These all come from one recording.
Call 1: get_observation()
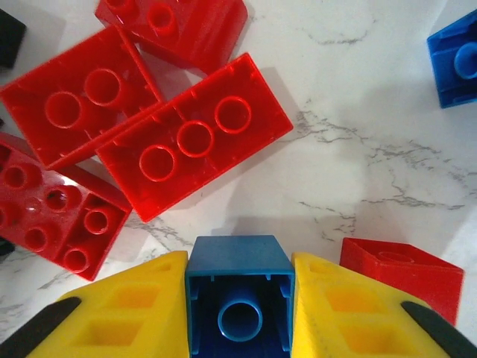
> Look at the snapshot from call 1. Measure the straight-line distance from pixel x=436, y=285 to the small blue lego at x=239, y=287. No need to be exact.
Roughly 7 cm
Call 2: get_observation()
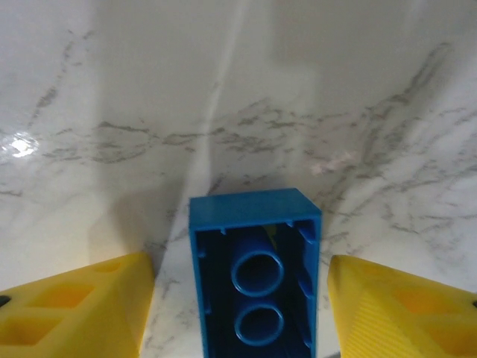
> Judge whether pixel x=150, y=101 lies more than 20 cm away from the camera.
No
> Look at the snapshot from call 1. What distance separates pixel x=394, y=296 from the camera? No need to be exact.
Roughly 7 cm
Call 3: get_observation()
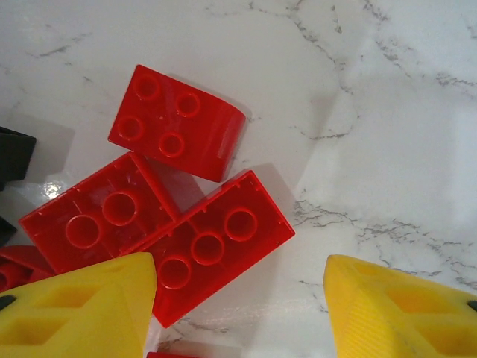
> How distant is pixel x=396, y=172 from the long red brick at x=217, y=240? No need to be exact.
Roughly 10 cm
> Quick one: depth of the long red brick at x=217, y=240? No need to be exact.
Roughly 12 cm
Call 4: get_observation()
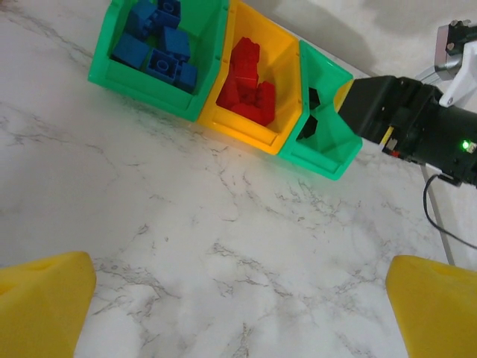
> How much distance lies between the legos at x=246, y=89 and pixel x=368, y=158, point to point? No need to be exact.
Roughly 31 cm
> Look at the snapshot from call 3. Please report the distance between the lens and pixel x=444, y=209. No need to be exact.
Roughly 15 cm
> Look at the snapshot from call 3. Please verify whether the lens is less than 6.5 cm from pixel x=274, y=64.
No
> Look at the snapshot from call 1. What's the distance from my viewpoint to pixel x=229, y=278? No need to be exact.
Roughly 10 cm
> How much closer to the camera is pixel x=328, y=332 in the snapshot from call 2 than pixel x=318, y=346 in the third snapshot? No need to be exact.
3 cm
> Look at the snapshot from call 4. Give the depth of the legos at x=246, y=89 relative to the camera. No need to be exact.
Roughly 41 cm
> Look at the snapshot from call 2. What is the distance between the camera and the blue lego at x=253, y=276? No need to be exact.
Roughly 8 cm
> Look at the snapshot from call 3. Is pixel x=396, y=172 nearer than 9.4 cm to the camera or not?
No
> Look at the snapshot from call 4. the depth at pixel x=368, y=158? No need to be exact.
Roughly 58 cm
